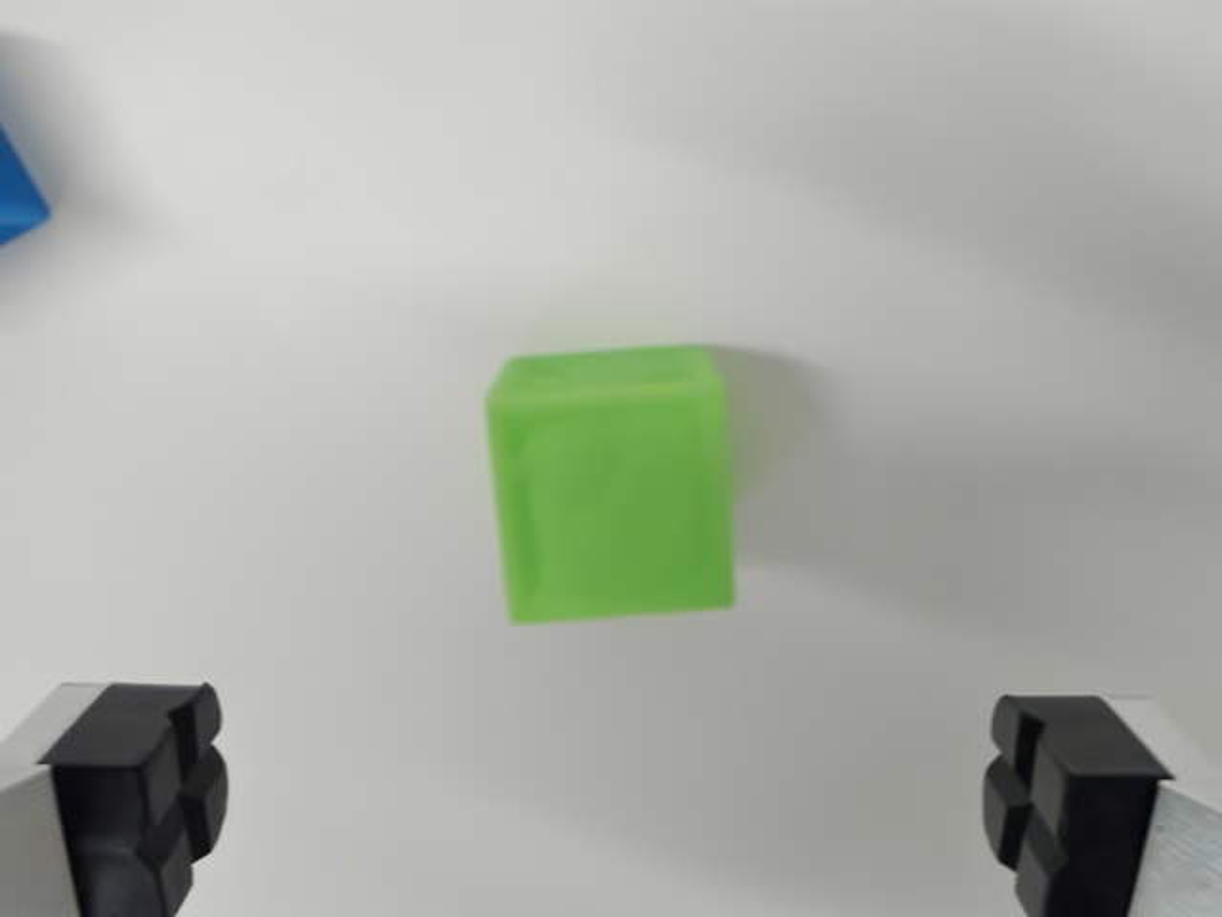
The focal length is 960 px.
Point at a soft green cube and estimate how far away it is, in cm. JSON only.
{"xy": [608, 440], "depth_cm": 21.8}
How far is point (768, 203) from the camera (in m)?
0.254
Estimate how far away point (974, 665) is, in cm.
28.7
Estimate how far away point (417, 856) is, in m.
0.300
